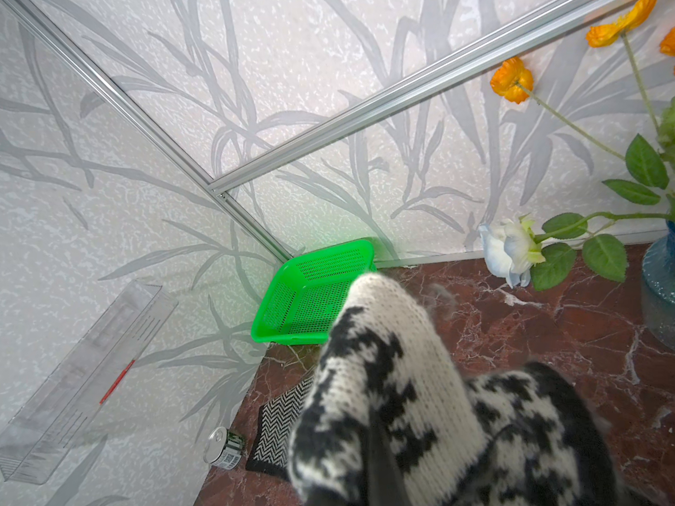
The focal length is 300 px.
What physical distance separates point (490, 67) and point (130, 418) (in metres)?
0.966

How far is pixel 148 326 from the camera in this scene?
70.5cm

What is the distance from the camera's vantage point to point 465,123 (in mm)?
501

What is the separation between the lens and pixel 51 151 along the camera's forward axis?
676mm

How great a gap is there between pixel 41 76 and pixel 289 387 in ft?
2.761

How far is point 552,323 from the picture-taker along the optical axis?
19.63 inches

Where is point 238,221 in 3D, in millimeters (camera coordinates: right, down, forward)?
(-302, -91, 956)

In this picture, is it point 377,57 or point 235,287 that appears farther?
point 235,287

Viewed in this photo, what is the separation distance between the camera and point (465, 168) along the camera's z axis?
1.849ft

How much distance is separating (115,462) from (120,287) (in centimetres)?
35.8

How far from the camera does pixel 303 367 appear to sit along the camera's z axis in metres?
0.801

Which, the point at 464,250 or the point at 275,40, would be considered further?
the point at 464,250

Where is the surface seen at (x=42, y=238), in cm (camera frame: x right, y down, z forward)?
(-59.4, -2.7, 65.1)

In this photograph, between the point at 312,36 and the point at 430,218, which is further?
the point at 430,218

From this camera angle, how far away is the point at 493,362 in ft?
1.709

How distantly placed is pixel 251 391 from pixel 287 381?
13.7 centimetres

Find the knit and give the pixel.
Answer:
(401, 355)

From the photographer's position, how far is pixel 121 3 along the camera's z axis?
58.3cm
